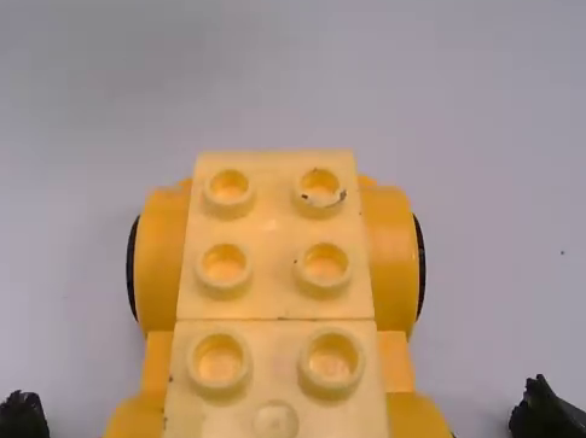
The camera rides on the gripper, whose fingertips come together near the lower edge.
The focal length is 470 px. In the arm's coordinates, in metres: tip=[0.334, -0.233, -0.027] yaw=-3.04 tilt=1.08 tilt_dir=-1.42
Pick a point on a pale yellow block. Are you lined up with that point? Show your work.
Pale yellow block: pixel (265, 208)
Where the gripper would land if lowered straight down: (273, 419)
Offset right in the picture ≈ 0.002 m
Offset up in the picture ≈ 0.029 m
Picture right, in the arm's axes = (cos(yaw), sin(yaw)) = (cos(-3.04), sin(-3.04)) = (-0.995, -0.101)
Picture up, in the arm's axes = (-sin(yaw), cos(yaw)) = (0.101, -0.995)
Move = offset right × picture right + offset up × picture up = 0.002 × (-0.995, -0.101) + 0.029 × (0.101, -0.995) = (0.001, -0.029) m
Target = tip + move = (0.334, -0.233) + (0.001, -0.029) = (0.335, -0.262) m
Distance to move = √(0.001² + (-0.029)²) = 0.029 m
Lined up (within 0.02 m)? 0.029 ≥ 0.02, so no
